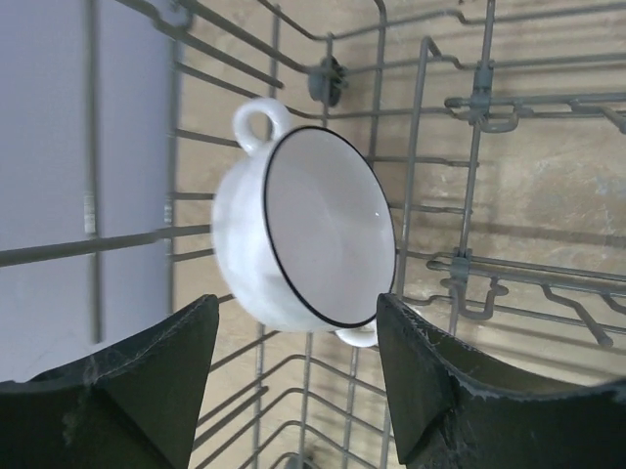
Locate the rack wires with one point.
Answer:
(411, 195)

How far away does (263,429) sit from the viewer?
368 millimetres

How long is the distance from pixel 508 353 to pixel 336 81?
0.743ft

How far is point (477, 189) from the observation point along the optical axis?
265mm

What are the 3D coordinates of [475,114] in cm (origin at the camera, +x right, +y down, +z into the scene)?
(9.3, -7.3, 22.3)

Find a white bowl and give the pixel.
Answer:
(313,230)

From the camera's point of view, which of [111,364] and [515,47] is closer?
[111,364]

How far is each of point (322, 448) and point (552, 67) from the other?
1.119 feet

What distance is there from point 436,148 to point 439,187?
28mm

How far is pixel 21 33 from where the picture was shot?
0.28 metres

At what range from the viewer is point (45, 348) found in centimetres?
33.1

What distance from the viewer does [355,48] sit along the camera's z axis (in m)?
0.30

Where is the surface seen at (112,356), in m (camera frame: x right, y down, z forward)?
(-0.046, 0.027, 0.085)

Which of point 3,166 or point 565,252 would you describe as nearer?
point 565,252

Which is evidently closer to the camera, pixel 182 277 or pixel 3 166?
pixel 3 166

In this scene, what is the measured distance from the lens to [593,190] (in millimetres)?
235

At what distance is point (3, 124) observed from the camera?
11.07 inches

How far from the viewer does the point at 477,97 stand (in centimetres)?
22.0

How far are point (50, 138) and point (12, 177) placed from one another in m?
0.04
